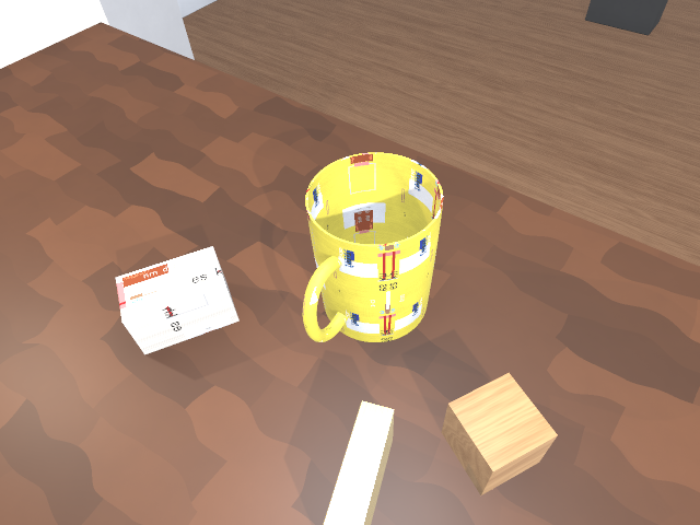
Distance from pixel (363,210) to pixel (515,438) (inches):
8.5
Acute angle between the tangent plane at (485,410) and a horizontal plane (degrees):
0
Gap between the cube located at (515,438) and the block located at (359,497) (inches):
1.4
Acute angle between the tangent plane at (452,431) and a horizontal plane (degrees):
90
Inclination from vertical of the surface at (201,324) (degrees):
0
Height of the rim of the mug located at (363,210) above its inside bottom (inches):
4.7
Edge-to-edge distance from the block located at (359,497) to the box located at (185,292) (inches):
5.8
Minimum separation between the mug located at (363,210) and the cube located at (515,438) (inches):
3.3
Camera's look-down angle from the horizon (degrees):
50
